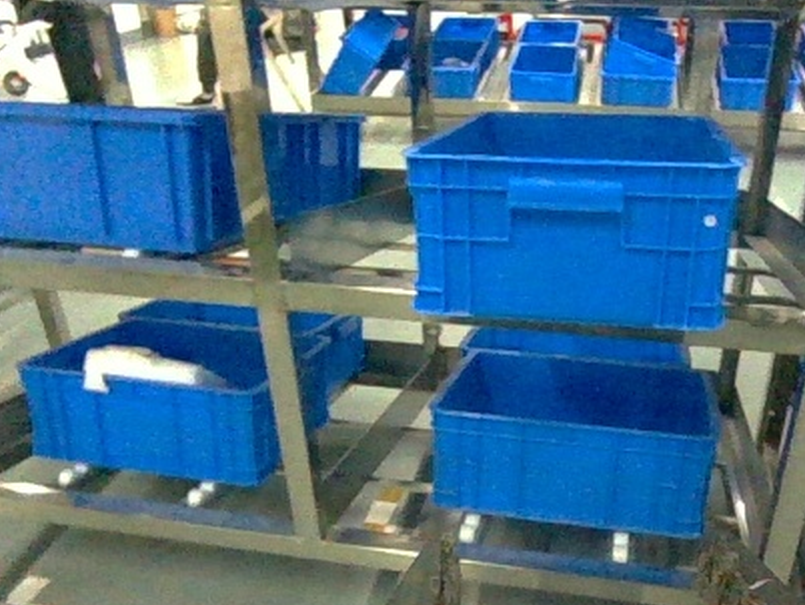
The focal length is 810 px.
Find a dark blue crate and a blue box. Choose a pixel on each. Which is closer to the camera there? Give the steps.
Dark blue crate: pixel (139, 427), depth: about 127.5 cm
Blue box: pixel (593, 443), depth: about 115.4 cm
Depths: 115.4 < 127.5
Closer: blue box
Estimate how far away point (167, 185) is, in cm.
99.3
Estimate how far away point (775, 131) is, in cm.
144.5
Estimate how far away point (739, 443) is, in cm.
150.0
